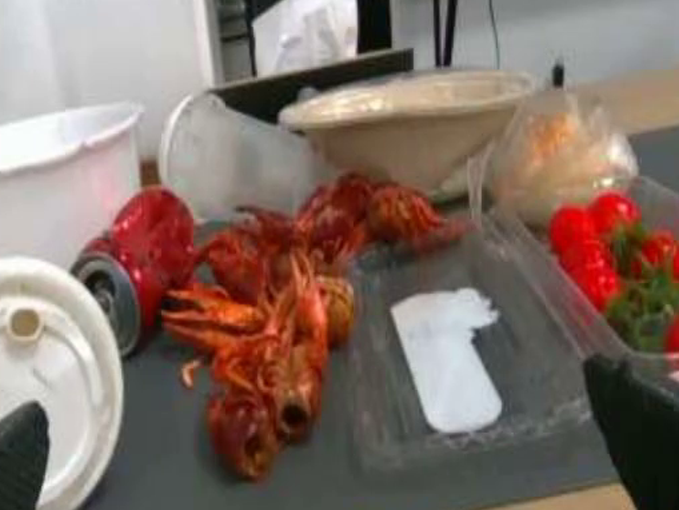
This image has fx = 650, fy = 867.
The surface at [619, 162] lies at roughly 0.441 metres from the camera.
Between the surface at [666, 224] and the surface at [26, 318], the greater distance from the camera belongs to the surface at [666, 224].
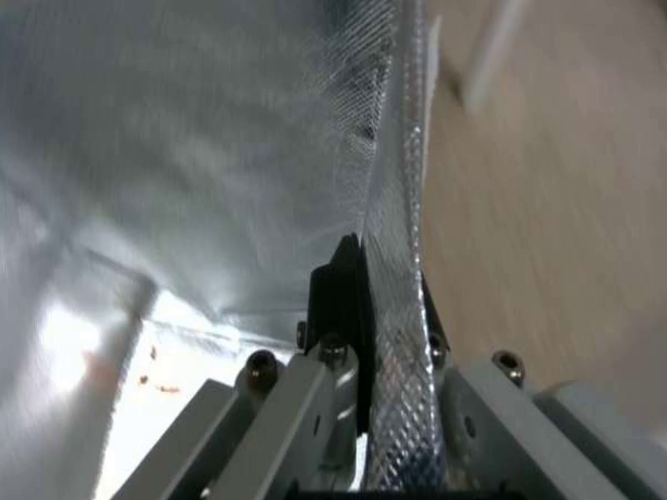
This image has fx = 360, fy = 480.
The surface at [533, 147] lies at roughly 0.605 metres from the camera.
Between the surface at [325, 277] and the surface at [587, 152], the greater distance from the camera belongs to the surface at [587, 152].
